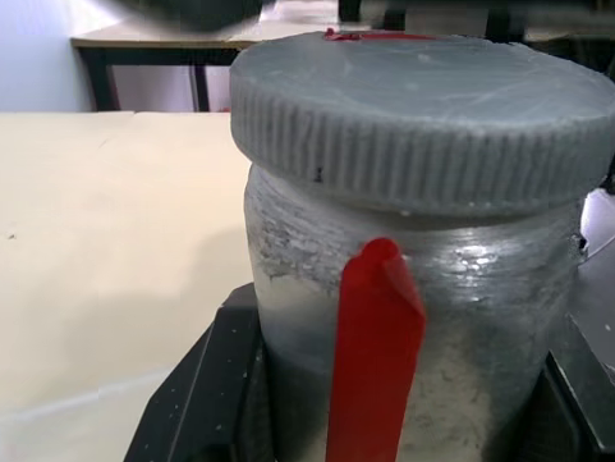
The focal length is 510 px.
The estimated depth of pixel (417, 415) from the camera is 2.4 in.
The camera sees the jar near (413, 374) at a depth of 2.3 in.
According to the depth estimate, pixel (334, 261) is 2.3 in from the camera.
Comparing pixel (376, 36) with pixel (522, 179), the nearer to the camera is pixel (522, 179).
